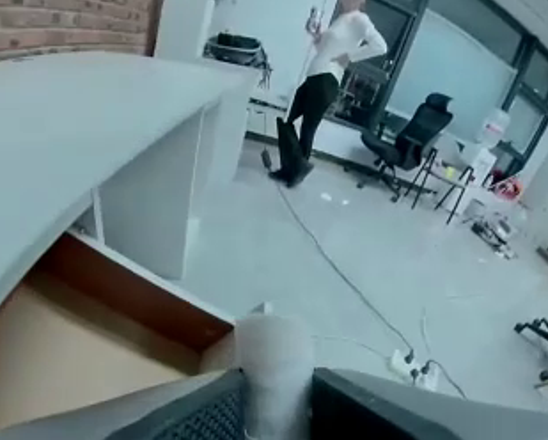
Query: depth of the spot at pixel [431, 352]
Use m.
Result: 1.11
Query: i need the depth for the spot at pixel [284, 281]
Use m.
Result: 1.27
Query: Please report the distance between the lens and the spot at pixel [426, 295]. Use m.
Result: 1.47
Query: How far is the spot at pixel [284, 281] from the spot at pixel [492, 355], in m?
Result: 1.29
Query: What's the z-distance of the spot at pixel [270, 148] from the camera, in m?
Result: 2.92
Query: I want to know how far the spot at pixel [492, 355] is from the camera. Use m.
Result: 1.17
